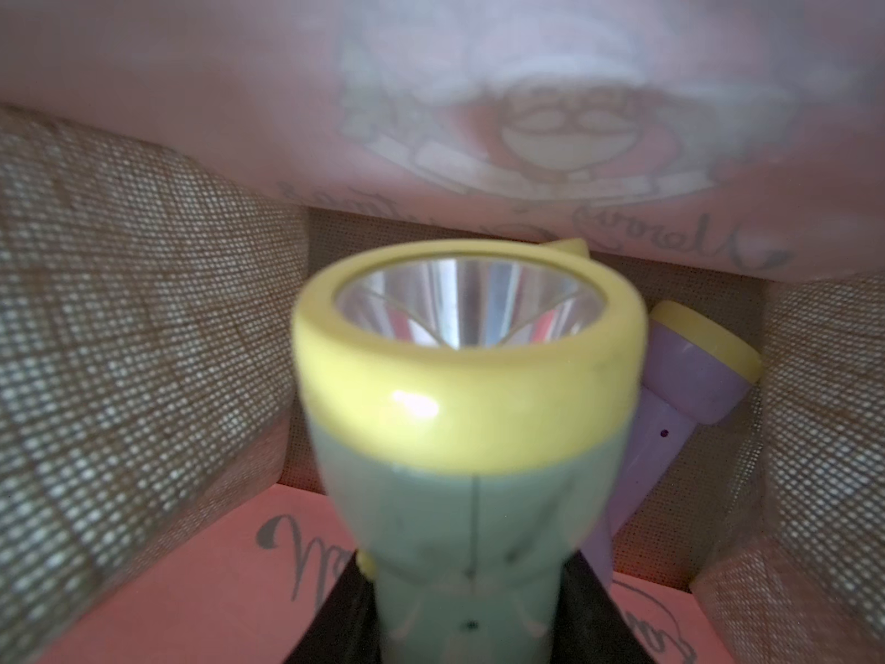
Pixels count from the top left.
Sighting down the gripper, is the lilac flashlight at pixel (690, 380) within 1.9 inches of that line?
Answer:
No.
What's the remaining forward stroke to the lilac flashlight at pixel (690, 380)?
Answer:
5.6 centimeters.
